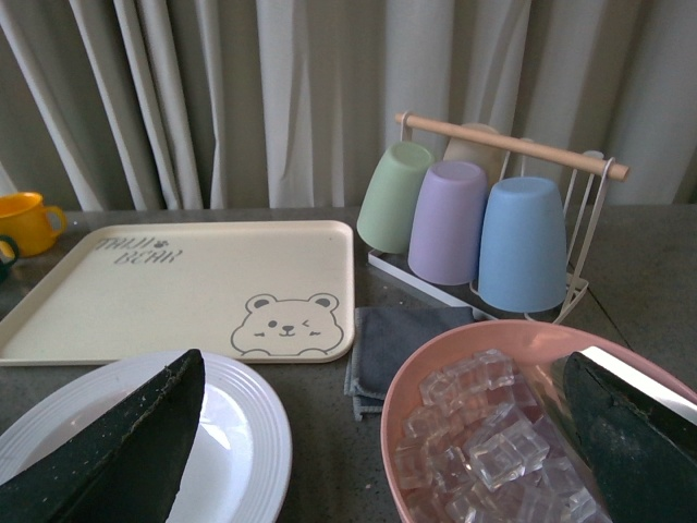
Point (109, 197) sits 70.7 centimeters from the camera.
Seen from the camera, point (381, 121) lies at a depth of 63.3 centimeters.
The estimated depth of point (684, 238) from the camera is 60.8 centimeters.
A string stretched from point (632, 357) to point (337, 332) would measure 25.7 centimeters.
